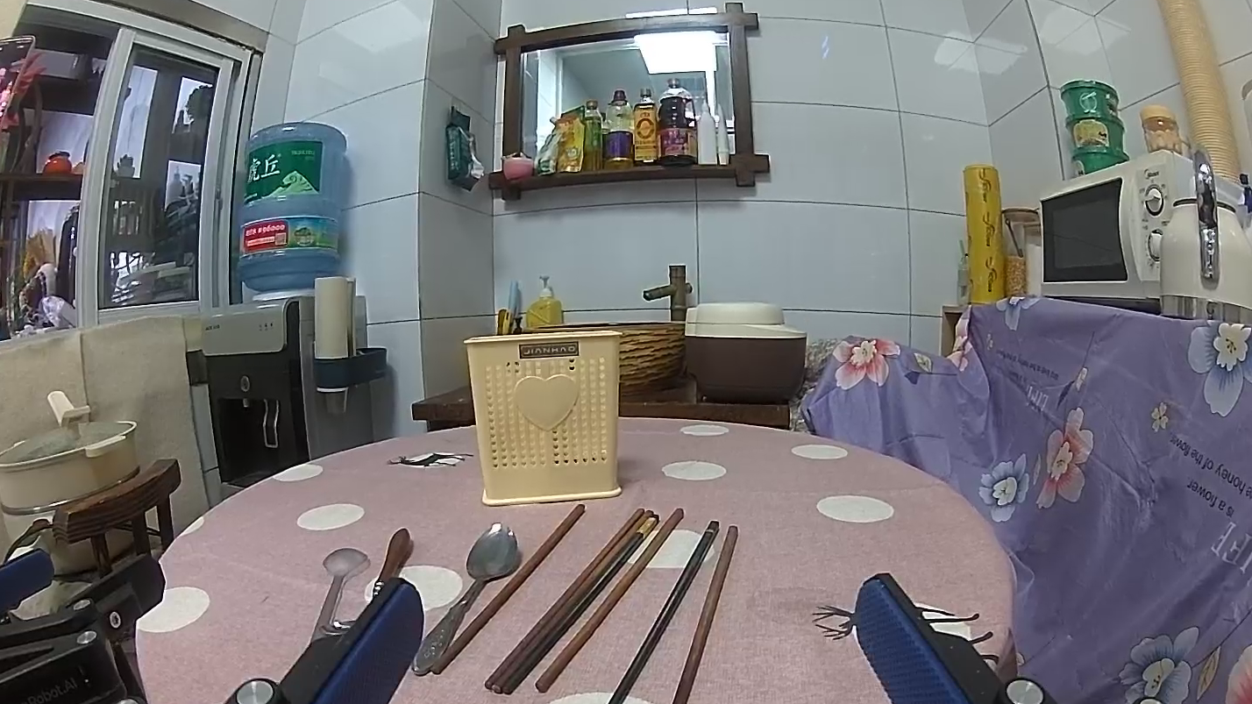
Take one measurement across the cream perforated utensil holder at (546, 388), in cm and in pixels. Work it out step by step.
Physical size ≈ 12.8 cm
Opposite edges: (476, 422), (617, 411)
Apparent size = sqrt((617 - 476)^2 + (422 - 411)^2) = 141 px
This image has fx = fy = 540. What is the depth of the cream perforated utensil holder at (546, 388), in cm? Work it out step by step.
Distance = focal length * physical size / apparent size = 540 * 12.8 / 141 = 49.0 cm
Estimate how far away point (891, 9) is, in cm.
110.2
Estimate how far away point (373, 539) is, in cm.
40.0
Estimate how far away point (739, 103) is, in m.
1.24
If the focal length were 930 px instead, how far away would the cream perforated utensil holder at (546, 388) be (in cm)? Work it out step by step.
Distance = focal length * physical size / apparent size = 930 * 12.8 / 141 = 84.4 cm
